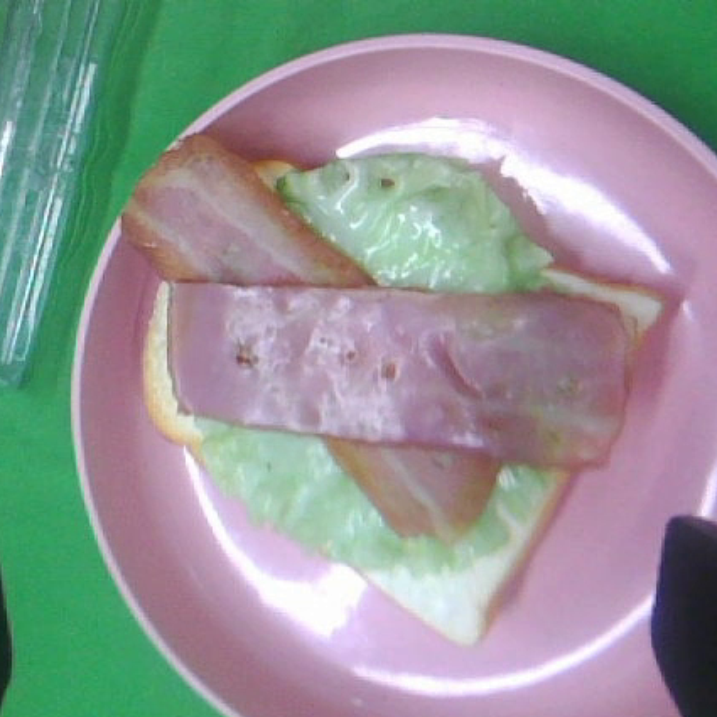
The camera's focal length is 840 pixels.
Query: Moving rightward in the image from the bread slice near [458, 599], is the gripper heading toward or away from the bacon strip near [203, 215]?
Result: Away from
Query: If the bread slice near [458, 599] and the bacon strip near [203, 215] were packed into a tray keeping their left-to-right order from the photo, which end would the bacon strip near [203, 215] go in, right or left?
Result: Left
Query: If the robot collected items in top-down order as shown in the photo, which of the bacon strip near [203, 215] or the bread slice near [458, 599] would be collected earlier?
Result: The bacon strip
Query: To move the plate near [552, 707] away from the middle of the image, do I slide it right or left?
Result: Right
